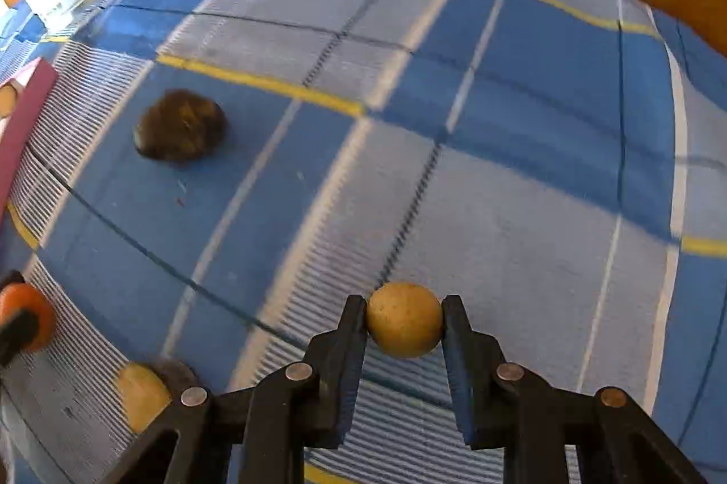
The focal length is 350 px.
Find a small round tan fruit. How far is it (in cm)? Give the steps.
Location: (405, 319)
Opposite edges: (404, 281), (404, 359)
Apparent size = 359 - 281 = 78 px
Physical size: about 2.6 cm
Depth = focal length * physical size / apparent size = 350 * 2.6 / 78 = 11.7 cm
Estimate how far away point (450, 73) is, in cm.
17.4
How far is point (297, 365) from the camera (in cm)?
7.8
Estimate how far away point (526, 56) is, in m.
0.182
